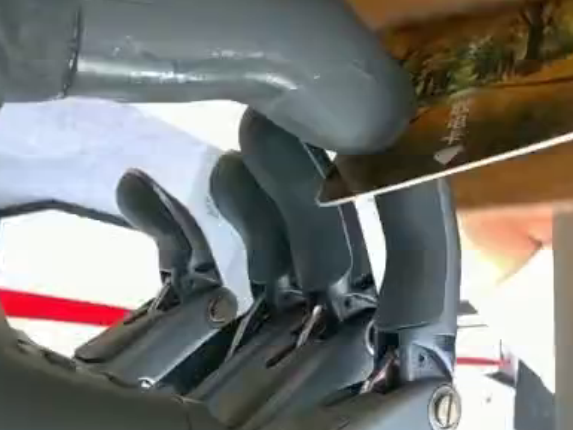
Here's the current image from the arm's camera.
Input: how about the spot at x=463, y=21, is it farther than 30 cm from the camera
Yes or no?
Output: No.
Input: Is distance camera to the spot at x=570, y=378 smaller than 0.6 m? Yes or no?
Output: Yes.
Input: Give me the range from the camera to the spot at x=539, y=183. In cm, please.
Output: 16.5 cm.
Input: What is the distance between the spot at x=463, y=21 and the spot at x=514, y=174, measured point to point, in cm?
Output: 6.2 cm.
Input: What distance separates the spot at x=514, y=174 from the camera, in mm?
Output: 170 mm.
